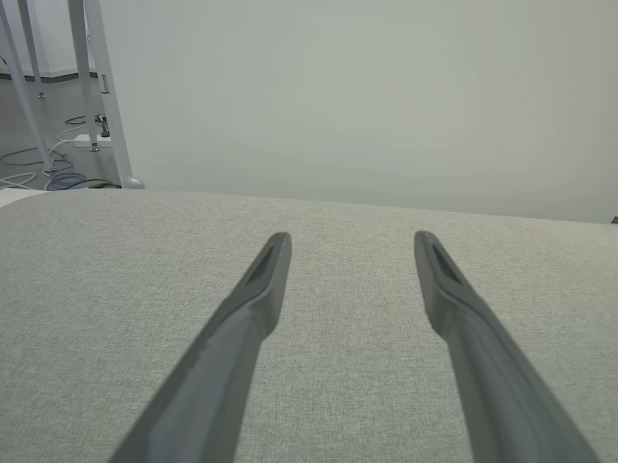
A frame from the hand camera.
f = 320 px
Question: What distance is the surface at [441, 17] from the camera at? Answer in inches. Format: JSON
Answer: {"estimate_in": 20}

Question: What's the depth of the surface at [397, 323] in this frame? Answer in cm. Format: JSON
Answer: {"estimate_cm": 26}

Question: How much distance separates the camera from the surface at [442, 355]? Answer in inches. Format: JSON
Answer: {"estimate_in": 9}

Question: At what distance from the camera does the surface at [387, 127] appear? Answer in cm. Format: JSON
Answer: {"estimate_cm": 62}

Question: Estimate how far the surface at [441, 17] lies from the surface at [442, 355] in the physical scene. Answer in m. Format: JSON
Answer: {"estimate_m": 0.55}

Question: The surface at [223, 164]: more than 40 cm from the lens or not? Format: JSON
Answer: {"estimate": true}

